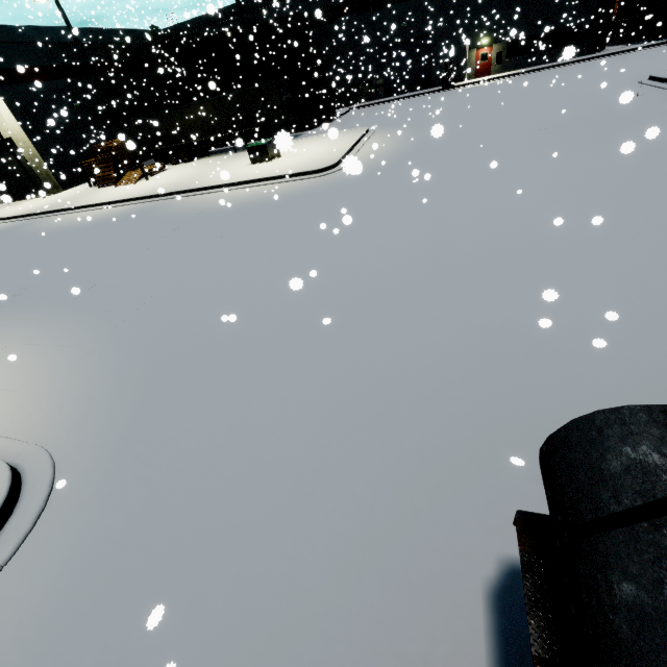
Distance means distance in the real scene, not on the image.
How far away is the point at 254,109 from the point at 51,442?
96.4 ft

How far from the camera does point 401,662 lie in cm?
271

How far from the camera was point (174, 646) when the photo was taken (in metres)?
3.06

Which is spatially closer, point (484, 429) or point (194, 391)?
point (484, 429)

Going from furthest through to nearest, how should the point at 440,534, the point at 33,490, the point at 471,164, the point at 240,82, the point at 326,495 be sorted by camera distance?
the point at 240,82
the point at 471,164
the point at 33,490
the point at 326,495
the point at 440,534

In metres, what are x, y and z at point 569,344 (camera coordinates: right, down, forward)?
(3.49, 0.16, 4.93)

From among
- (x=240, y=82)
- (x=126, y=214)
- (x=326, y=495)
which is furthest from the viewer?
(x=240, y=82)

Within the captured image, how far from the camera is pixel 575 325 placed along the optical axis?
5195 mm

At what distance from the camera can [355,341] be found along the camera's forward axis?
594 cm

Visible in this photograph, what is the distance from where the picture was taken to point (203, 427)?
5066mm

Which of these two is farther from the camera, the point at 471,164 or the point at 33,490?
the point at 471,164

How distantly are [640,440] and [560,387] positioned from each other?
3.46 metres

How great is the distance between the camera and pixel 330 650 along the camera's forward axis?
284 centimetres

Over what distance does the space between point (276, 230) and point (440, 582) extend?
34.2ft

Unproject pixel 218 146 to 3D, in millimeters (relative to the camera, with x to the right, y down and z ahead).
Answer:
(-11514, -18704, 33344)

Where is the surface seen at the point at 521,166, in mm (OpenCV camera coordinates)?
(6465, -5748, 11461)

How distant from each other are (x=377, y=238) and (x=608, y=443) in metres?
8.34

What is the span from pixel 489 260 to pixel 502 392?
3740 mm

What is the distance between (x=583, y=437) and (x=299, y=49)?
1495 inches

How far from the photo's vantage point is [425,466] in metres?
3.91

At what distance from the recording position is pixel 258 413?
5078 mm

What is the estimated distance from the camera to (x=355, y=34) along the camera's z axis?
112ft

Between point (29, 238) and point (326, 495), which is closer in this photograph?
point (326, 495)
